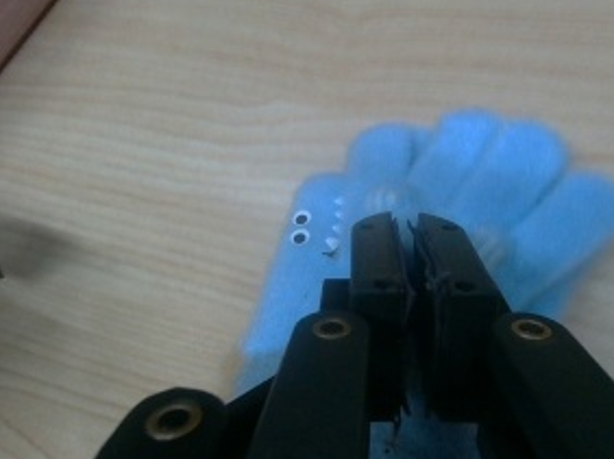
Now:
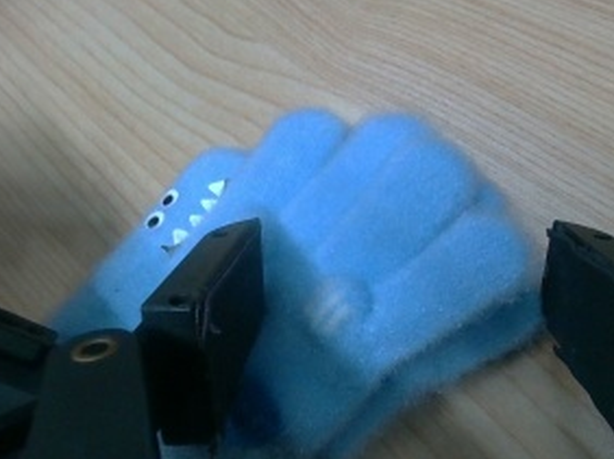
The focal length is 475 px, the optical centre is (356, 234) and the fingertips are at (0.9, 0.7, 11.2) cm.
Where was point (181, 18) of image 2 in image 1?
[189, 109]
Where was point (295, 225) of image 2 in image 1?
[422, 205]
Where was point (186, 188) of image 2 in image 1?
[314, 206]
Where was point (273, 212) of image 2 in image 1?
[401, 201]
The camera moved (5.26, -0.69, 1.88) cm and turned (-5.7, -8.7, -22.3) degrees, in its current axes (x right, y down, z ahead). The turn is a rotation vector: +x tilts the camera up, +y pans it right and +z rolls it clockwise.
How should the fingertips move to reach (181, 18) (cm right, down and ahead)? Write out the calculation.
Same point in image 1: (189, 109)
Lens distortion: small
Without the rotation = (189, 109) rotated by (5.7, 8.7, 22.3) degrees = (328, 22)
Shift in x = 328 − 181 = 147 px
Pixels from centre = 328 − 356 = -28 px
Depth = (focal length × move right − pixels from centre × move ahead) / shift = (475 × 5.26 − (-28) × 1.88) / 147 = (2498.5 − (-52.64)) / 147 = 2551.14 / 147 = 17.4 cm
Right of the camera = (x − centre x) × depth / focal length = (181 − 356) × 17.4 / 475 = -6.4 cm
Down from the camera = (y − centre y) × depth / focal length = (18 − 234) × 17.4 / 475 = -7.9 cm
Offset = (right, down, depth) − fingertips = (-6.4, -7.9, 17.4) − (0.9, 0.7, 11.2) = (-7.3, -8.6, 6.2) cm
Would closing now pinch that exact spot? no
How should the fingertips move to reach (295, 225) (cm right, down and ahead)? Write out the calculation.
Same point in image 1: (422, 205)
Lens distortion: small
Without the rotation = (422, 205) rotated by (5.7, 8.7, 22.3) degrees = (513, 199)
Shift in x = 513 − 295 = 218 px
Pixels from centre = 513 − 356 = 157 px
Depth = (focal length × move right − pixels from centre × move ahead) / shift = (475 × 5.26 − 157 × 1.88) / 218 = (2498.5 − 295.16) / 218 = 2203.34 / 218 = 10.1 cm
Right of the camera = (x − centre x) × depth / focal length = (295 − 356) × 10.1 / 475 = -1.3 cm
Down from the camera = (y − centre y) × depth / focal length = (225 − 234) × 10.1 / 475 = -0.2 cm
Offset = (right, down, depth) − fingertips = (-1.3, -0.2, 10.1) − (0.9, 0.7, 11.2) = (-2.2, -0.9, -1.1) cm
Would closing now pinch that exact spot? maybe
